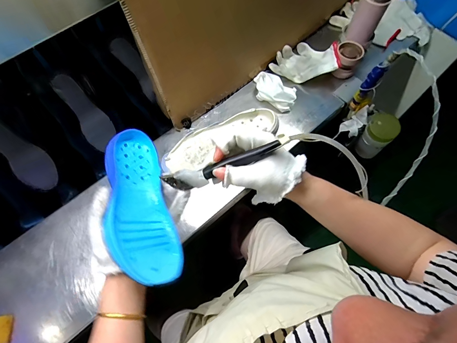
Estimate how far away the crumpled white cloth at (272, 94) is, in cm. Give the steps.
Edge pixels: (253, 80), (294, 102)
Real size across the line of sight ≈ 11.8 cm
Size in pixels = sqrt((294 - 253)^2 + (102 - 80)^2) = 47 px
Focal length ≈ 270 px
Distance from the camera = focal length * real size / size in pixels = 270 * 11.8 / 47 = 67.8 cm
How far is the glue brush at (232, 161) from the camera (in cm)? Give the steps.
Edge pixels: (162, 181), (284, 143)
Real size across the line of sight ≈ 15.6 cm
Size in pixels = sqrt((284 - 162)^2 + (181 - 143)^2) = 128 px
Distance from the camera = focal length * real size / size in pixels = 270 * 15.6 / 128 = 32.9 cm
